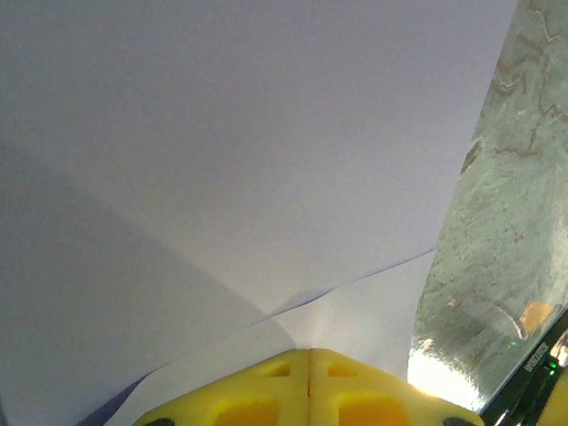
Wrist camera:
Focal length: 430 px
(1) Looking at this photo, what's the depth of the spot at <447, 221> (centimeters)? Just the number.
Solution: 12.0
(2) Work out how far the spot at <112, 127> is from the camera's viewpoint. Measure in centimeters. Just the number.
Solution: 4.7
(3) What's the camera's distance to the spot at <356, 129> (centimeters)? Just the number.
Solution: 7.6
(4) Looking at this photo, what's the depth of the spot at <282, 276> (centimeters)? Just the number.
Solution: 7.8
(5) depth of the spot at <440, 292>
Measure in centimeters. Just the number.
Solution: 13.8
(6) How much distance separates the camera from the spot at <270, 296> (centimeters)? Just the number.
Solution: 7.8
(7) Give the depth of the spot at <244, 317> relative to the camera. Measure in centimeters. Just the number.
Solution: 7.5
